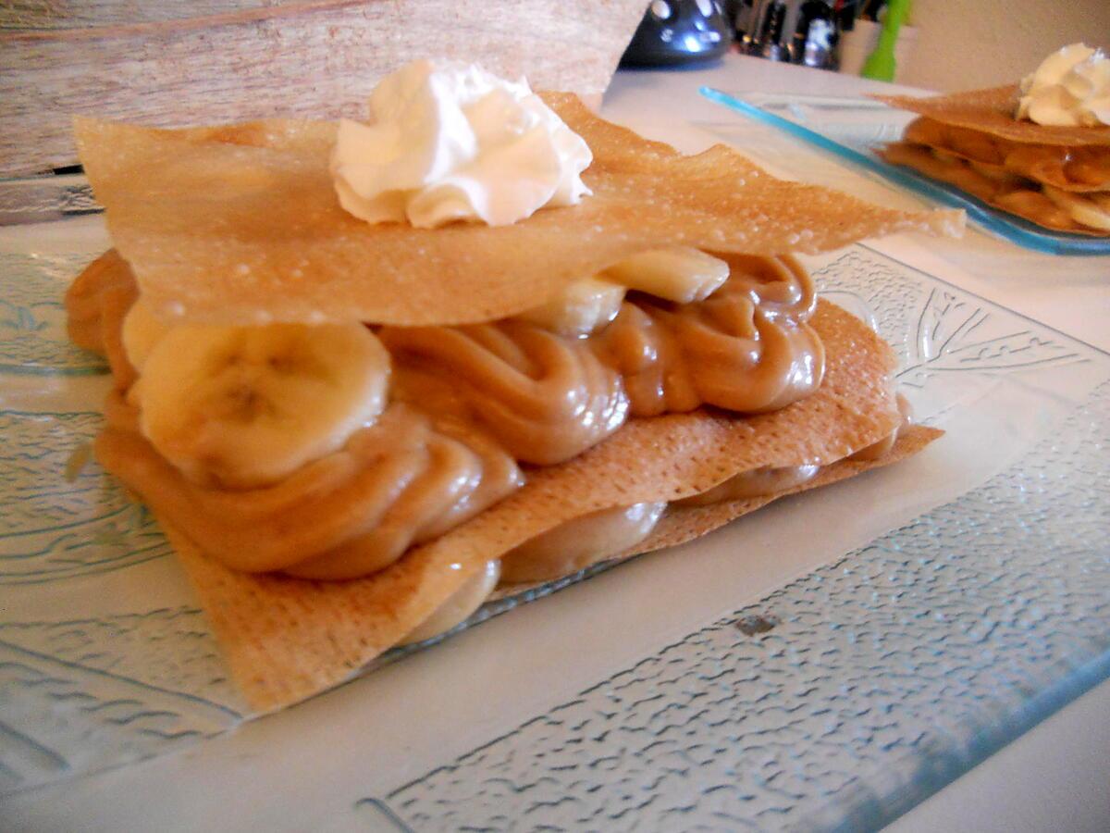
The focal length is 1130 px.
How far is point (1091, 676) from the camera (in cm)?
13.5
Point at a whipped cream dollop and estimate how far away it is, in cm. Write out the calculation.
Location: (455, 151)
Edges: (333, 151), (590, 154)
Size in pixels = √((590 - 333)² + (154 - 151)²) = 257 px
Actual size ≈ 3.5 cm
Depth = focal length × actual size / size in pixels = 1130 × 3.5 / 257 = 15.4 cm
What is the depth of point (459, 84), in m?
0.16
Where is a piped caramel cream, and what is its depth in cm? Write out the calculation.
Location: (483, 422)
Edges: (155, 505), (816, 339)
Size in pixels = √((816 - 155)² + (505 - 339)²) = 682 px
Actual size ≈ 8.5 cm
Depth = focal length × actual size / size in pixels = 1130 × 8.5 / 682 = 14.1 cm
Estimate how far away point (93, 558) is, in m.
0.14
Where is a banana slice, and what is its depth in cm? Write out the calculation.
Location: (259, 398)
Edges: (141, 416), (388, 376)
Size in pixels = √((388 - 141)² + (416 - 376)²) = 250 px
Actual size ≈ 3.0 cm
Depth = focal length × actual size / size in pixels = 1130 × 3.0 / 250 = 13.6 cm
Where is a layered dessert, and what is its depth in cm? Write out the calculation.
Location: (460, 355)
Edges: (113, 389), (959, 222)
Size in pixels = √((959 - 113)² + (389 - 222)²) = 862 px
Actual size ≈ 10.9 cm
Depth = focal length × actual size / size in pixels = 1130 × 10.9 / 862 = 14.3 cm
